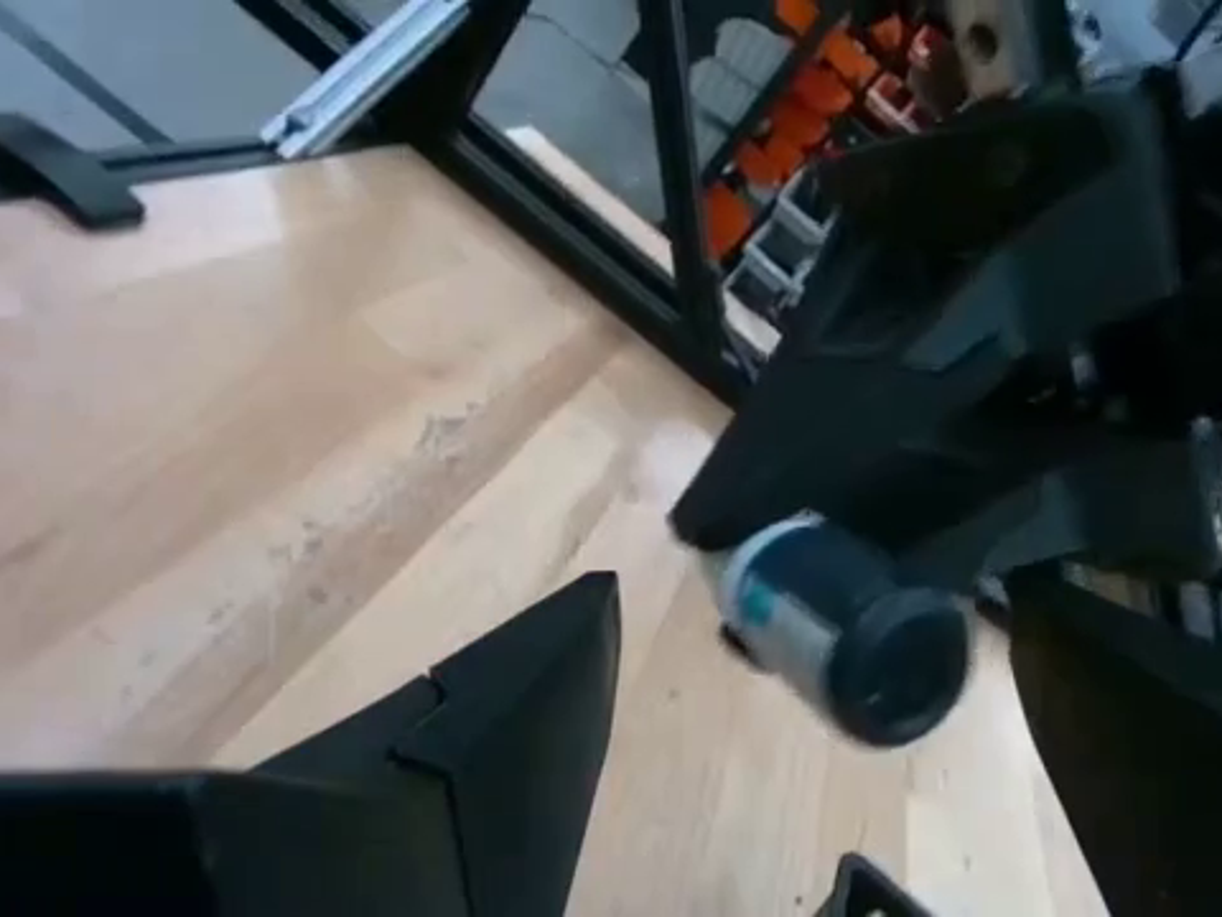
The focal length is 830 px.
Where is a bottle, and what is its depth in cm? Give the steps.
Location: (836, 625)
Opposite edges: (727, 557), (956, 699)
Apparent size = sqrt((956 - 727)^2 + (699 - 557)^2) = 269 px
True size: about 3.0 cm
Depth = focal length * true size / apparent size = 830 * 3.0 / 269 = 9.3 cm
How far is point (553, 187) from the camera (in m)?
0.534
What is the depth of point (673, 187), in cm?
48.0
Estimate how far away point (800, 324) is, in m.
0.117
